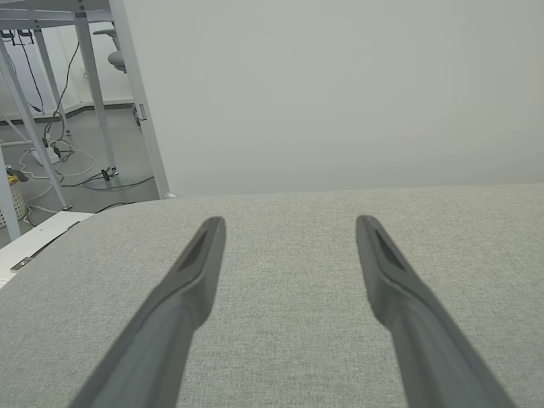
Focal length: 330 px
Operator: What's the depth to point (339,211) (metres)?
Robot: 0.420 m.
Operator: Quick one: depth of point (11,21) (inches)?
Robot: 45.3 in.
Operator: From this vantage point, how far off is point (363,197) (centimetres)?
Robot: 45.2 cm.
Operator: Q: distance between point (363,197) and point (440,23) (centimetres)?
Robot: 36.1 cm.
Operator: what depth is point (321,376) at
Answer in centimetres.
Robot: 22.7 cm.
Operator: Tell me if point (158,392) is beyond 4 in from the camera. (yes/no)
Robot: No.
